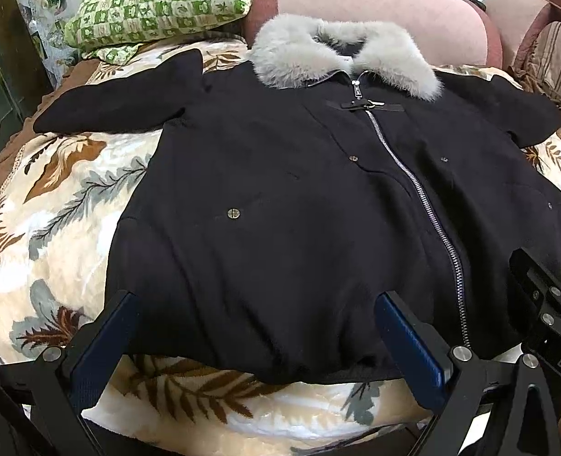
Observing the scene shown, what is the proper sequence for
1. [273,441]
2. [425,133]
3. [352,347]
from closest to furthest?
[352,347]
[273,441]
[425,133]

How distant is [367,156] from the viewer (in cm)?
29.5

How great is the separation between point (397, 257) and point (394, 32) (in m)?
0.50

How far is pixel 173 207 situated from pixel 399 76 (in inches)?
16.39

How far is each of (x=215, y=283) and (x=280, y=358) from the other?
2.47 inches

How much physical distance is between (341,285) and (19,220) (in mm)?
393

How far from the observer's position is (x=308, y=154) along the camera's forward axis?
0.28 m

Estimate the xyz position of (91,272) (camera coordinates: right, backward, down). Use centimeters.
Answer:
(-17.1, -21.4, 4.3)

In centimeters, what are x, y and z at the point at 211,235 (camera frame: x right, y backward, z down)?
(-5.0, -20.0, 0.5)

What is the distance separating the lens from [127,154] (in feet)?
1.03

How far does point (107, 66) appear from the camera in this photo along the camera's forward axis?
0.54m

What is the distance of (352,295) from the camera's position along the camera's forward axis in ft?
0.53

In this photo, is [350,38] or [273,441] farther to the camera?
[350,38]

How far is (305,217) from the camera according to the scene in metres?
0.21

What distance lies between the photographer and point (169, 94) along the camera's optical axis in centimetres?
32.1

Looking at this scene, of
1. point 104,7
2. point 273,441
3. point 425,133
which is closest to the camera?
point 273,441

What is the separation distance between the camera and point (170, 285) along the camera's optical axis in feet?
0.56

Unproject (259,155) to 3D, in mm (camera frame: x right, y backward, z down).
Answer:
(-21, -269, -71)

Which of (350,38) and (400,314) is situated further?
(350,38)

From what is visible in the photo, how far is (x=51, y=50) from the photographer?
578mm

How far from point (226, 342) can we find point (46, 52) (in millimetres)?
1110

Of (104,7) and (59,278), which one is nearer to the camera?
(59,278)

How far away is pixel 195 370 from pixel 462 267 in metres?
0.23
